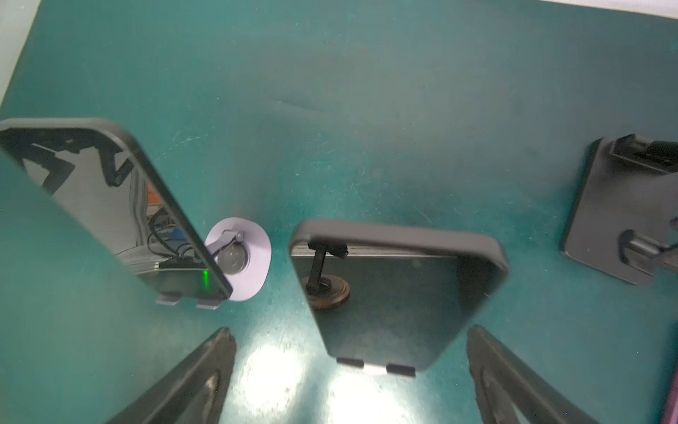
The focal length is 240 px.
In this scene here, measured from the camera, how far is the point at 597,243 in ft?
0.711

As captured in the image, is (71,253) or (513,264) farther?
(71,253)

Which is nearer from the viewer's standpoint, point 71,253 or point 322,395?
point 322,395

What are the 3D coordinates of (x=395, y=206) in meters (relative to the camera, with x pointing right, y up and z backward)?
(0.059, 0.004, -0.250)

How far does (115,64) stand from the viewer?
327 millimetres

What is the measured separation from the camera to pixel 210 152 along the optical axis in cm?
29.0

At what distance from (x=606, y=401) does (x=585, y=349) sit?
0.134 ft

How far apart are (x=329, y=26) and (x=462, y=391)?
391 millimetres

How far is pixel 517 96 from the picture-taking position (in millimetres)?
247

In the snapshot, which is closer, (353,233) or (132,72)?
(353,233)

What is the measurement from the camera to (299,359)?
0.244m

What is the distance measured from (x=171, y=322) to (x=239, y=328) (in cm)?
8.3

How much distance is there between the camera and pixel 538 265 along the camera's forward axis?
0.740 ft

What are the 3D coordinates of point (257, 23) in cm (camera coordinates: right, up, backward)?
(-10.4, 22.1, -30.2)

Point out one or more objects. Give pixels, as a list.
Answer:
- phone [396,294]

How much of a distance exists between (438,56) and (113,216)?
1.044ft

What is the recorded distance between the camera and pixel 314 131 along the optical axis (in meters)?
0.273

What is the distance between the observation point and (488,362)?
84 millimetres
